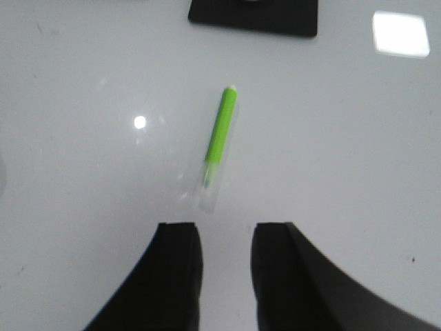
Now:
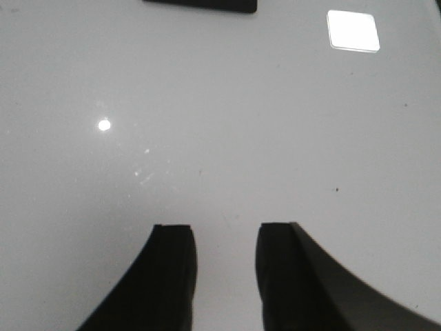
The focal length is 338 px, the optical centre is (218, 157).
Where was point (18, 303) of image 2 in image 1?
out of view
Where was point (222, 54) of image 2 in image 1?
[277, 86]
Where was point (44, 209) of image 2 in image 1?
[75, 267]
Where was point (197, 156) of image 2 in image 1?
[245, 210]
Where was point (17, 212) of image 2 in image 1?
[46, 269]
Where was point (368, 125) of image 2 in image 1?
out of view
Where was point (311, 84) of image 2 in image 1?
[380, 124]
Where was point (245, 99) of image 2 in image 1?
[302, 141]
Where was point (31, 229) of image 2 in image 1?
[60, 290]
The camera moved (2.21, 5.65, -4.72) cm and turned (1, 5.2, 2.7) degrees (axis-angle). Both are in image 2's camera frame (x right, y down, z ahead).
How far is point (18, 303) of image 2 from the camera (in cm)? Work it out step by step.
Same point in image 1: out of view, so can't triangulate
Estimated depth ≈ 29.5 cm
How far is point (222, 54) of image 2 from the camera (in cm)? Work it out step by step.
Same point in image 1: (277, 86)
Lens distortion: small
Without the rotation = (277, 86) rotated by (-1, -5.2, -2.7) degrees = (242, 91)
Disparity in y = 91 − 54 = 37 px
Pixels from centre = 91 − 157 = -66 px
Depth = (focal length × move down − pixels from centre × move ahead) / disparity = (338 × 5.65 − (-66) × (-4.72)) / 37 = (1909.7 − 311.52) / 37 = 1598.18 / 37 = 43.2 cm
